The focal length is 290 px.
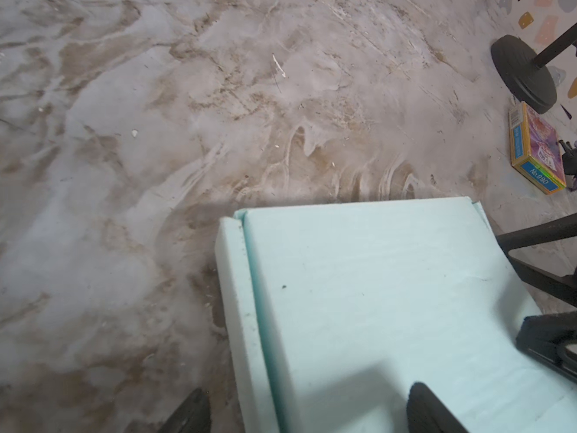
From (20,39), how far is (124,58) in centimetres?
4.1

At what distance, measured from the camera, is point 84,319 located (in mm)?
116

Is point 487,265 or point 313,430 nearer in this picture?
point 313,430

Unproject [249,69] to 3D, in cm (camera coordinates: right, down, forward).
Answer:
(-2.5, -8.9, 20.2)

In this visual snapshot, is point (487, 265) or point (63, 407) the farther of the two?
point (487, 265)

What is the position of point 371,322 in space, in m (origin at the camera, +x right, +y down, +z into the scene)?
(0.032, 0.038, 0.106)

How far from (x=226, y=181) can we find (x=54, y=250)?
0.255 feet

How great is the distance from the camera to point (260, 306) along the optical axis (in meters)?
0.099

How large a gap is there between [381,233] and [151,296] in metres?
0.103

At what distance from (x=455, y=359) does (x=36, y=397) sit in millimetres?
154

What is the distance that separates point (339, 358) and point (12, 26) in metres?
0.201

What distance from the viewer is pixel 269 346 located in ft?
0.306

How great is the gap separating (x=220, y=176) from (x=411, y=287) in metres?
0.110

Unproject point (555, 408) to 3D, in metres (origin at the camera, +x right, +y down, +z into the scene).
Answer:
(0.118, 0.079, 0.116)

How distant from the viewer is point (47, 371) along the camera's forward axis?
0.106 meters

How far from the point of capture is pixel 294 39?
234 mm

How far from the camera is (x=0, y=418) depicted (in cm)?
9.7

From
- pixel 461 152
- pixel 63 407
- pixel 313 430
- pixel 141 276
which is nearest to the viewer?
pixel 313 430

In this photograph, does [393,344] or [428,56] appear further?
[428,56]

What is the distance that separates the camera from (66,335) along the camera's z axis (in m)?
0.112

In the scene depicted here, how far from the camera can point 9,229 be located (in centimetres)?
11.9

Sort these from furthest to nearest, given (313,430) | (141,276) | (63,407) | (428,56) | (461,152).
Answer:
(428,56) > (461,152) > (141,276) > (63,407) > (313,430)

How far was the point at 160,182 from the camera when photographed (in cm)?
14.9
